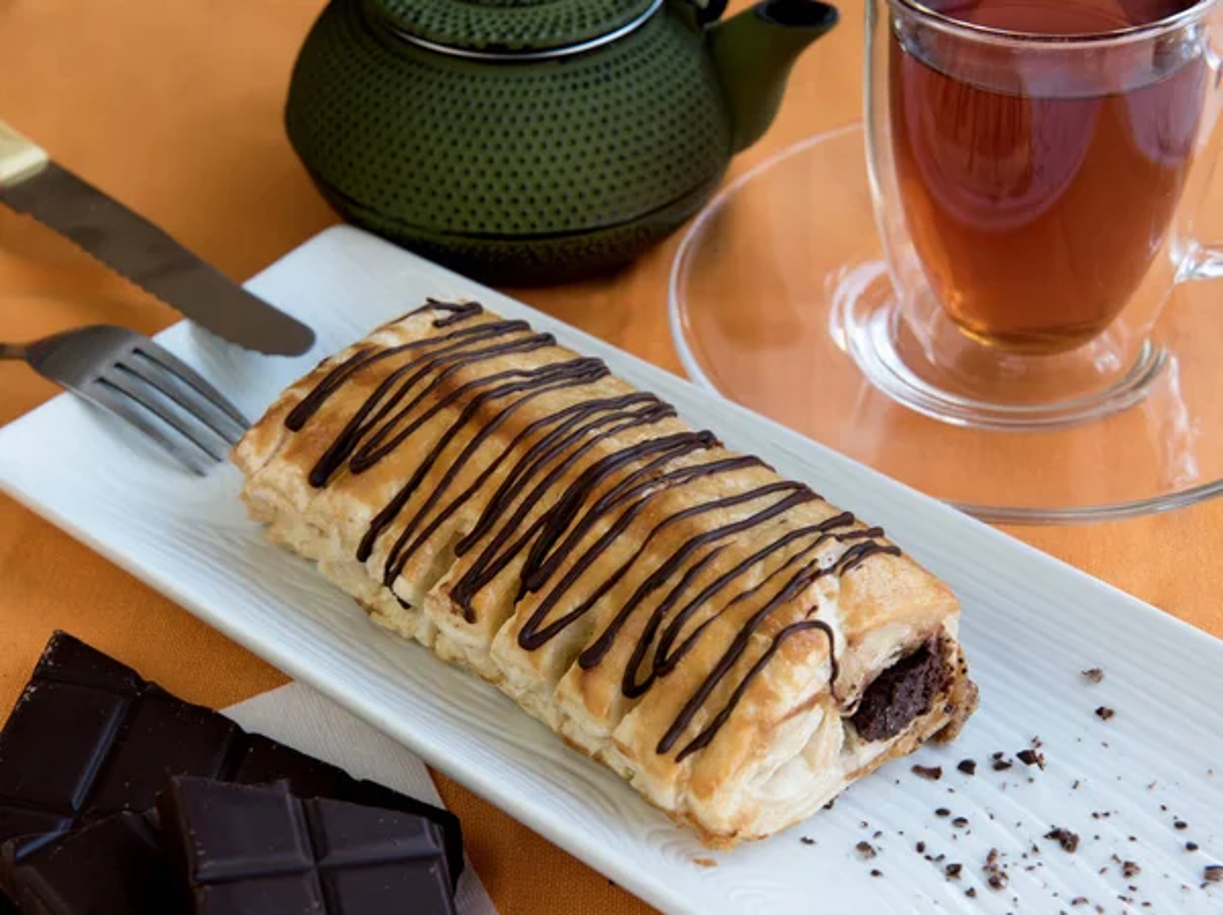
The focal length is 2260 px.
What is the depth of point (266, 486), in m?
0.469
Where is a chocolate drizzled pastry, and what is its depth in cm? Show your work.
Location: (608, 565)
Opposite edges: (284, 394), (944, 736)
Size in pixels = √((944 - 284)² + (736 - 394)²) = 743 px
Physical size ≈ 14.4 cm
Distance = focal length × physical size / size in pixels = 2260 × 14.4 / 743 = 43.8 cm
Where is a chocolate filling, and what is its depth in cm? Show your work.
Location: (901, 693)
Opposite edges: (859, 734), (940, 655)
Size in pixels = √((940 - 859)² + (734 - 655)²) = 113 px
Physical size ≈ 2.1 cm
Distance = focal length × physical size / size in pixels = 2260 × 2.1 / 113 = 42.0 cm
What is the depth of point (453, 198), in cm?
52.9
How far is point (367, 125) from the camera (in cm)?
53.3
